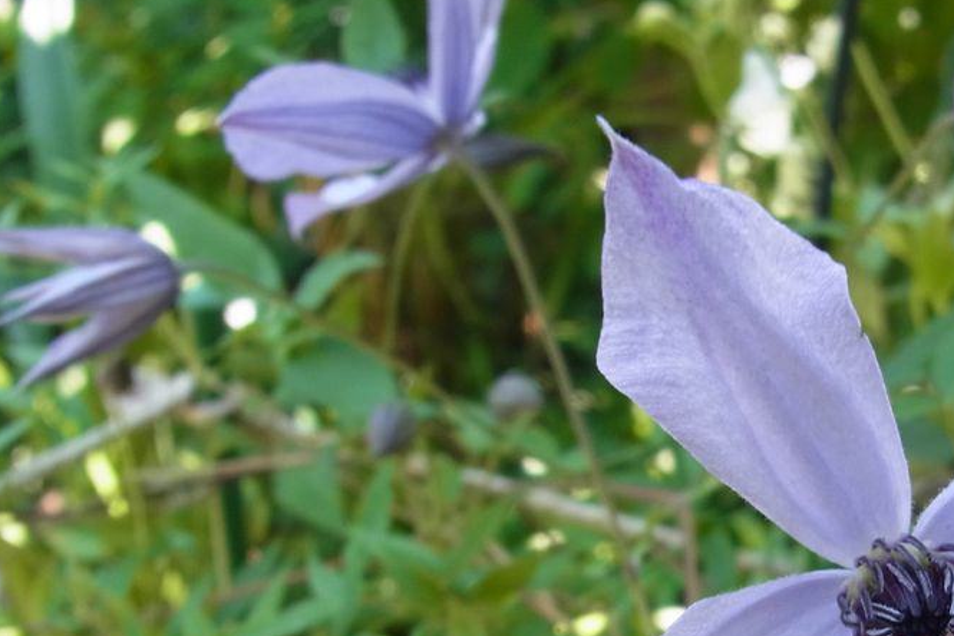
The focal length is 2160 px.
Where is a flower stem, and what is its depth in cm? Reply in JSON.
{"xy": [561, 379], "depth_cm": 32.8}
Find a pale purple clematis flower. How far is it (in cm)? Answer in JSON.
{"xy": [900, 602], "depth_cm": 25.4}
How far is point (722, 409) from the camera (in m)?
0.24
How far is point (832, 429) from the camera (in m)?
0.25
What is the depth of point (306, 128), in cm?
31.9
